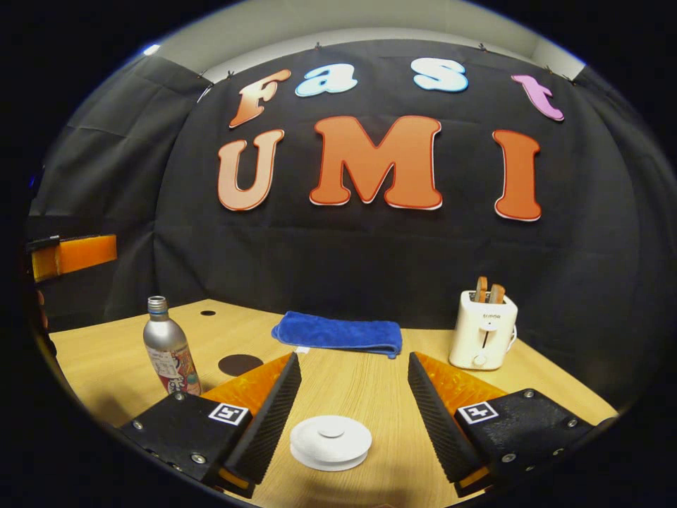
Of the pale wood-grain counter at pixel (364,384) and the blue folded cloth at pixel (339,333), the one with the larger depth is the blue folded cloth.
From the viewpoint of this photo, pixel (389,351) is 47.4 centimeters away.
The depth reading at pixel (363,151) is 55.0 centimeters.
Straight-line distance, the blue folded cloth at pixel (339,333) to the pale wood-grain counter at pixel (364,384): 21.1 centimeters.
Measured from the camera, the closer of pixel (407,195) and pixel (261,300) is pixel (407,195).
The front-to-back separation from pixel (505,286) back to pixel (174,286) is 29.2 centimeters.
